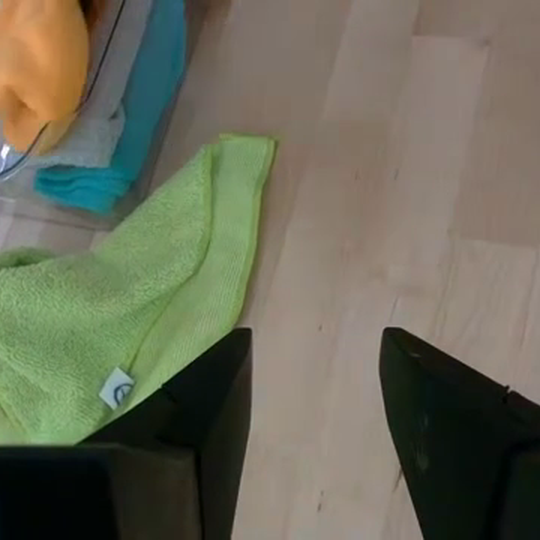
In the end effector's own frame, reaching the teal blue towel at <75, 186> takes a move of 5.5 in left, 0.0 in up and 8.8 in forward.
